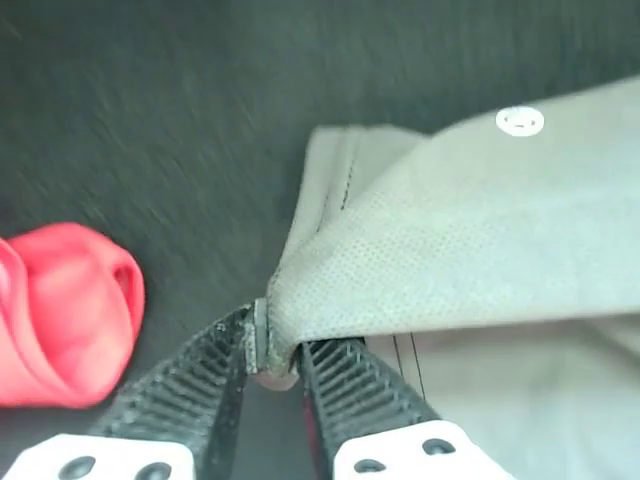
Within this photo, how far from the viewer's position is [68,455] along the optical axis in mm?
71

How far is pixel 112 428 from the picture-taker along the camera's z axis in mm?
80

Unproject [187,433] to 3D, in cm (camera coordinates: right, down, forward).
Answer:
(-2.1, 3.5, 8.1)

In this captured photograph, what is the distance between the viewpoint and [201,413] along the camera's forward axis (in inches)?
3.37

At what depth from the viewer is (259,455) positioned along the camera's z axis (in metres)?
0.186

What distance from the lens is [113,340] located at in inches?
6.91

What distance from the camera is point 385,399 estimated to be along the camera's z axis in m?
0.089

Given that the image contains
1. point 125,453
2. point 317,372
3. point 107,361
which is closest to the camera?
point 125,453

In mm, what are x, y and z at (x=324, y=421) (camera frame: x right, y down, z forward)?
(3, 35, 85)

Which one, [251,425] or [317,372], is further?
[251,425]

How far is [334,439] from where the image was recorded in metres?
0.080

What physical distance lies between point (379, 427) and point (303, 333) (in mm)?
36

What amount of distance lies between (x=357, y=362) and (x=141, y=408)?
0.147ft

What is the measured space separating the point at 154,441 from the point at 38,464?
0.055ft

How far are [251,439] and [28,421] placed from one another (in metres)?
0.099

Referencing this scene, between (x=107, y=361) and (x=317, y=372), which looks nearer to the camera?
(x=317, y=372)

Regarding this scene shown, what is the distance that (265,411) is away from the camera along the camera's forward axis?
7.19 inches
